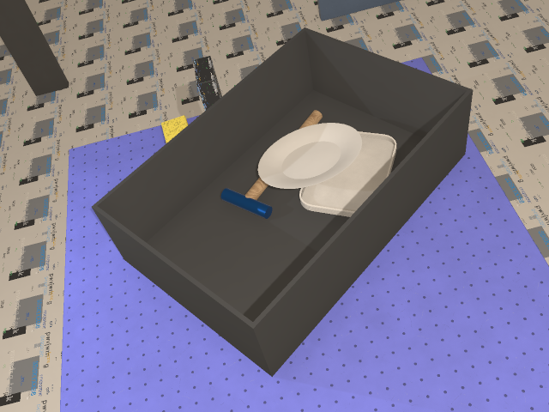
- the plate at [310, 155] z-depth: 1.2 m
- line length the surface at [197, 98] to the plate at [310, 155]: 1.5 m
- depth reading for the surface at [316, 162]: 1.2 m
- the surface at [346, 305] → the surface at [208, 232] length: 0.3 m
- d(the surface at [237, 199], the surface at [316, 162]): 0.2 m
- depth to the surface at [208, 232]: 1.2 m
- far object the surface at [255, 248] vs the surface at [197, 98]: the surface at [197, 98]
